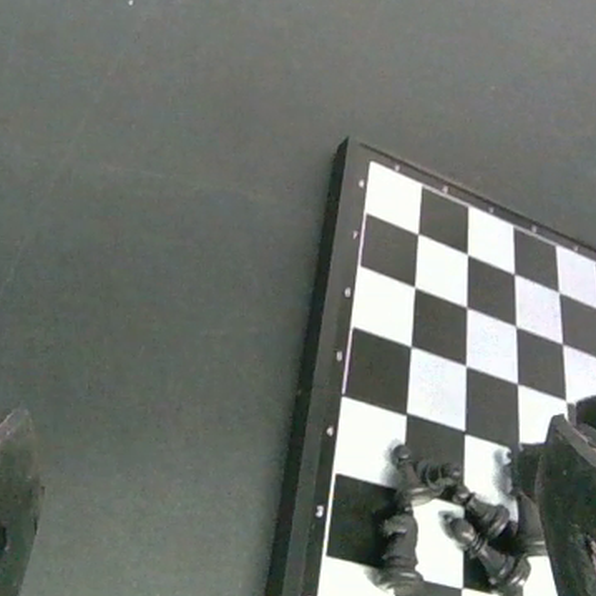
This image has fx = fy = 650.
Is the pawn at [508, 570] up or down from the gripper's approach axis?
Move the gripper down.
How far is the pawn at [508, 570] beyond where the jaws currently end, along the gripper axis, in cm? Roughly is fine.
About 10 centimeters along the axis.
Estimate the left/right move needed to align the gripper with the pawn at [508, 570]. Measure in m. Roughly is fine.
Should be 0.09 meters to the right.
